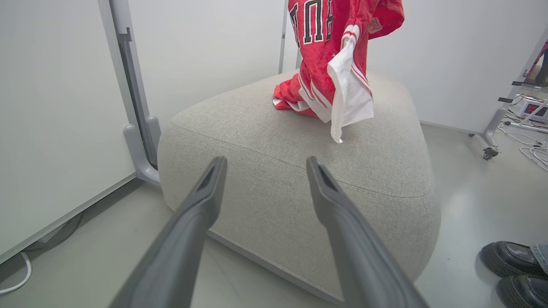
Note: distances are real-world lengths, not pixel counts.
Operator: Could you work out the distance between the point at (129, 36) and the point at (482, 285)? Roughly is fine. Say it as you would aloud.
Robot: one hundred fourteen centimetres
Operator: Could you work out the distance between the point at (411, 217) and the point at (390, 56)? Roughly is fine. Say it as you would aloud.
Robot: one hundred eighteen centimetres
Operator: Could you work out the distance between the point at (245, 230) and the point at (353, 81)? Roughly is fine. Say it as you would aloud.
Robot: thirty-two centimetres
